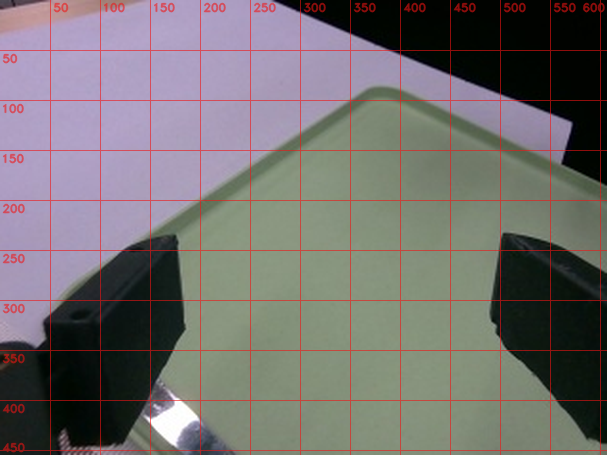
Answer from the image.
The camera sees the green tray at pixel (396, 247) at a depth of 0.289 m.
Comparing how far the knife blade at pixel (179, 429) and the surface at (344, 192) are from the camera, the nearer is the knife blade at pixel (179, 429).
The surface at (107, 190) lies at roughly 0.281 m from the camera.
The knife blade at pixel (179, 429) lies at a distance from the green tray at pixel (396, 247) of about 0.178 m.
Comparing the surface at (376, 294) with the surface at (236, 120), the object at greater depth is the surface at (236, 120).
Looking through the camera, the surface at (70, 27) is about 0.429 m away.
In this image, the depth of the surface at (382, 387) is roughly 0.214 m.
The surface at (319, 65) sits 0.477 m from the camera.
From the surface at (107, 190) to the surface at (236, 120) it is 0.135 m.
